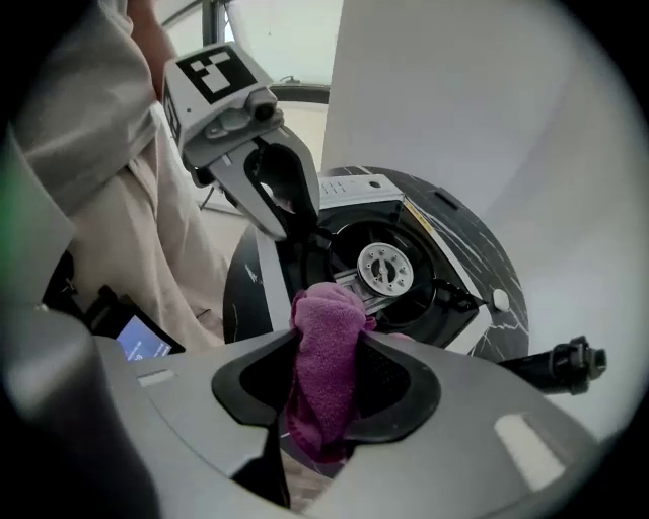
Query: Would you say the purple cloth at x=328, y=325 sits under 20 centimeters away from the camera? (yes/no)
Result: Yes.
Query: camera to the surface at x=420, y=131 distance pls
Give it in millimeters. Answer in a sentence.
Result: From the viewpoint of this photo, the surface at x=420, y=131 is 511 millimeters away.
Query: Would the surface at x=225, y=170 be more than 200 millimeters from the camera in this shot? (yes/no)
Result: No.
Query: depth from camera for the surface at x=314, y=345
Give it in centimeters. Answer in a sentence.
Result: In camera coordinates, the surface at x=314, y=345 has a depth of 8.2 centimeters.
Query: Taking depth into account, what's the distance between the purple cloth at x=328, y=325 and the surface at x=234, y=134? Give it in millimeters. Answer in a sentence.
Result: The vector from the purple cloth at x=328, y=325 to the surface at x=234, y=134 has a length of 170 millimeters.
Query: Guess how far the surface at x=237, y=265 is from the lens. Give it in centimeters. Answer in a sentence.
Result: In camera coordinates, the surface at x=237, y=265 has a depth of 23.9 centimeters.
